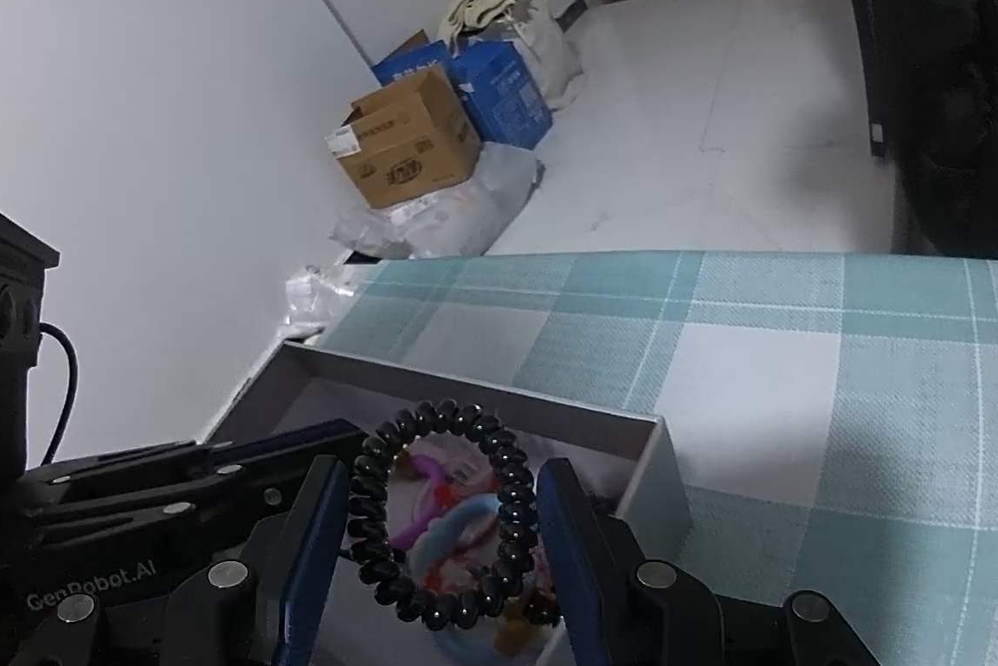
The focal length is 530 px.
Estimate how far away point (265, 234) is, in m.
1.105
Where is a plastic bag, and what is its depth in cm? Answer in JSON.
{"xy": [457, 221], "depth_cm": 105.3}
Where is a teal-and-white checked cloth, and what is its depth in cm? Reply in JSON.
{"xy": [895, 436], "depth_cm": 12.9}
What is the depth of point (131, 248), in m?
0.898
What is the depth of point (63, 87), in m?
0.735
